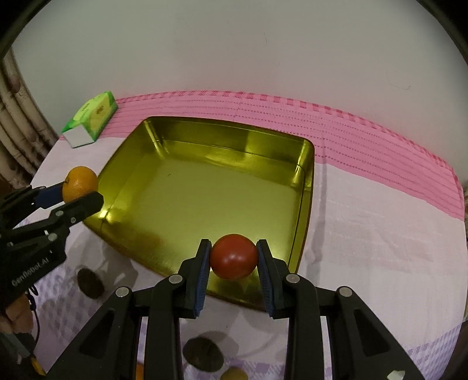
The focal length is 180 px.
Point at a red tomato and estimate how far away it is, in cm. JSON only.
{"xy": [234, 256], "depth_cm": 10.3}
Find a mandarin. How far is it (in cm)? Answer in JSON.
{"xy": [80, 183], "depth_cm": 10.8}
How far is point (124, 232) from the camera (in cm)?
19.4
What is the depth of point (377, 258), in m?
0.157
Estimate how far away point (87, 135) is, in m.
0.281
